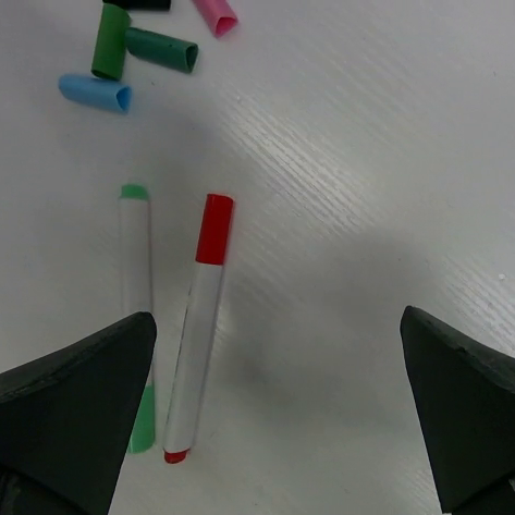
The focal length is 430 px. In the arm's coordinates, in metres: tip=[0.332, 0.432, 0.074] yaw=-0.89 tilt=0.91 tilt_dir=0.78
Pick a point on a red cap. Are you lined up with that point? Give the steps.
Red cap: at (216, 225)
Going straight down, the gripper lands at: (292, 310)
Error right in the picture ≈ -0.032 m
Error up in the picture ≈ 0.037 m
Picture right, in the arm's axes = (cos(yaw), sin(yaw)) = (cos(-0.89), sin(-0.89)) = (0.629, -0.777)
Picture up, in the arm's axes = (-sin(yaw), cos(yaw)) = (0.777, 0.629)
Move = error right · picture right + error up · picture up = -0.032 · (0.629, -0.777) + 0.037 · (0.777, 0.629) = (0.009, 0.048) m
Goal = tip + move = (0.332, 0.432) + (0.009, 0.048) = (0.341, 0.480) m
Distance to move = √(0.009² + 0.048²) = 0.049 m
Lined up (within 0.02 m)? 0.049 ≥ 0.02, so no
